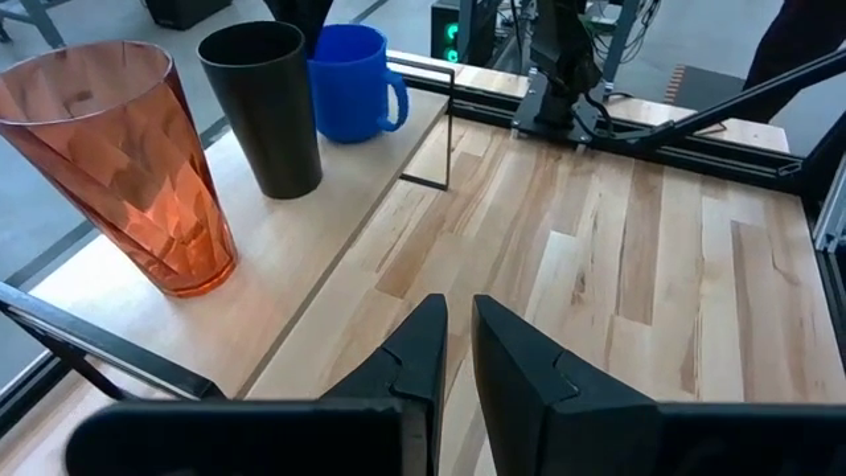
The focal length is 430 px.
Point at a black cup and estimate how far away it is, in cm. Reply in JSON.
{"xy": [251, 53], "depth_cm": 33.8}
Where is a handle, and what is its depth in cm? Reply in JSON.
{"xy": [389, 126], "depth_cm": 45.7}
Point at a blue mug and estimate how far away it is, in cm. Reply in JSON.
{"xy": [350, 73], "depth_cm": 39.5}
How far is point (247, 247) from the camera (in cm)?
35.2
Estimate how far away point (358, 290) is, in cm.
51.1
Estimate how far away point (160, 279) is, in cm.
30.0
